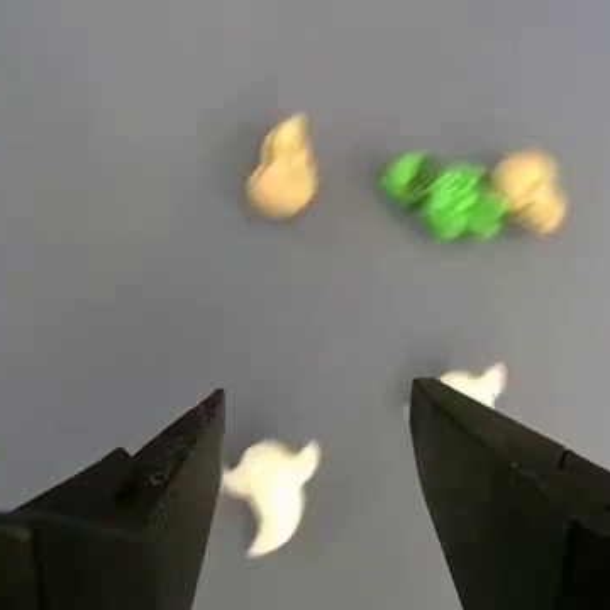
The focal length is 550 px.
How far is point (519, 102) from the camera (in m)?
0.160
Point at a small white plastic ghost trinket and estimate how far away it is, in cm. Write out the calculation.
Pixel: (263, 482)
Edge pixels: (271, 441), (271, 551)
Span in the image = 551 - 441 = 110 px
True span ~ 3.0 cm
Depth = focal length * true span / span in the image = 550 * 3.0 / 110 = 15.0 cm
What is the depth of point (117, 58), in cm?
13.2
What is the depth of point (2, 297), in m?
0.128
